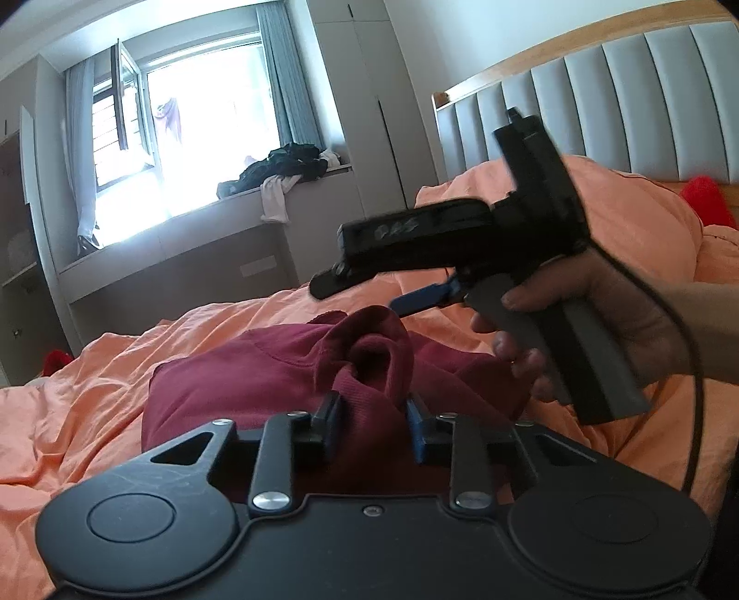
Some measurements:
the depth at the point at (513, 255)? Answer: ~19 centimeters.
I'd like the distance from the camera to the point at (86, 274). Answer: ~140 centimeters.
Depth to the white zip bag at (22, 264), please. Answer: I can't spot any white zip bag.
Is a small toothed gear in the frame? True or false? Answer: False.
